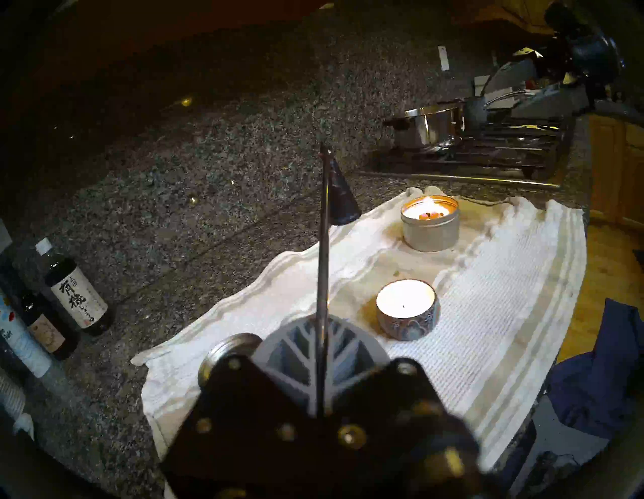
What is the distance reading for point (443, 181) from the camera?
1.751 feet

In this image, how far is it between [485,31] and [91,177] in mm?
2096

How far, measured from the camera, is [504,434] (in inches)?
5.30

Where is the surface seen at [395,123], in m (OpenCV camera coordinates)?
(0.184, -0.318, 0.585)

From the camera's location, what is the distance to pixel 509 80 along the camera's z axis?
0.839ft

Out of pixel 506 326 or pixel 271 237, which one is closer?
pixel 506 326

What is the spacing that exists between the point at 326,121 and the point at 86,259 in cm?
68.7

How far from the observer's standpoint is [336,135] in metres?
0.72

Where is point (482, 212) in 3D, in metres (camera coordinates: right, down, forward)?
(0.263, -0.062, 0.375)

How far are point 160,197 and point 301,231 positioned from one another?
0.31 meters

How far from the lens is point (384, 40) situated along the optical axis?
2.417 feet

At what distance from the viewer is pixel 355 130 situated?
2.500 ft

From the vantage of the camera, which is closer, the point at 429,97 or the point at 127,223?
the point at 127,223

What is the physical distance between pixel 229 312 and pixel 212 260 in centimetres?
21.8

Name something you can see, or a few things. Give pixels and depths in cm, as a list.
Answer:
- patterned tin (407,310): 22.0 cm

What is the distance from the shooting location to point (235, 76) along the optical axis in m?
0.51

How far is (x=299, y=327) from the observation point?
10.5 cm

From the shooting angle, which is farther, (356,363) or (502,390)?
(502,390)
